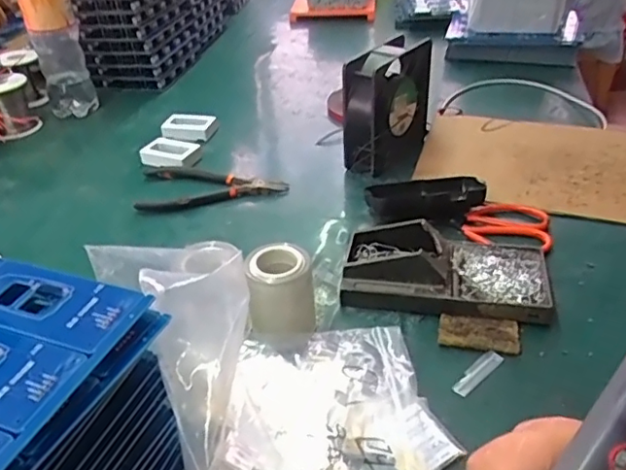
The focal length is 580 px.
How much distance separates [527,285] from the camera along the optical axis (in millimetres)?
454

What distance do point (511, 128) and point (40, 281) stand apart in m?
0.521

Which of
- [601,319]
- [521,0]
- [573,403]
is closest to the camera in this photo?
[573,403]

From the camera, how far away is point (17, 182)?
25.42 inches

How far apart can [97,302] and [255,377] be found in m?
0.135

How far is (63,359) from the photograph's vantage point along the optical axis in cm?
24.3

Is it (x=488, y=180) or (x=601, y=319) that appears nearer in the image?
(x=601, y=319)

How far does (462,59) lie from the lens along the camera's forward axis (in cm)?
89.8

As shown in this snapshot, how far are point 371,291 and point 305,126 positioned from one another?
332 mm

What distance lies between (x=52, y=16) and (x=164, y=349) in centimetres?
58.3

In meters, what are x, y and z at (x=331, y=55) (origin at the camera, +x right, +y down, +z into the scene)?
(0.037, -0.347, 1.119)

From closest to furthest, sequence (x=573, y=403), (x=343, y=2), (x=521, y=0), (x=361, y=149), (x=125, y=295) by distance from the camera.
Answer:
(x=125, y=295) → (x=573, y=403) → (x=361, y=149) → (x=521, y=0) → (x=343, y=2)

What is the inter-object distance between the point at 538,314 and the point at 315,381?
0.575 feet

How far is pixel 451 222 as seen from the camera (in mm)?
533

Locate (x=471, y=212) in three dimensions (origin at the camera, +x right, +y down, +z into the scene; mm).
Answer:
(149, -21, 541)

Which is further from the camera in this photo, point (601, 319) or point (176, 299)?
point (601, 319)

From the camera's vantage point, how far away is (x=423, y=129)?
2.224 ft

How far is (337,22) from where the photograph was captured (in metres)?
1.121

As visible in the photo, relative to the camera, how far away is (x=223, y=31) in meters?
1.107

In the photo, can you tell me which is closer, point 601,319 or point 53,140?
point 601,319

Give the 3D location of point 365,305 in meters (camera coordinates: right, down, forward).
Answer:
(0.042, 0.056, 0.457)

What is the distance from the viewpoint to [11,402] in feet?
0.749

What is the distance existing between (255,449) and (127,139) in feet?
1.681
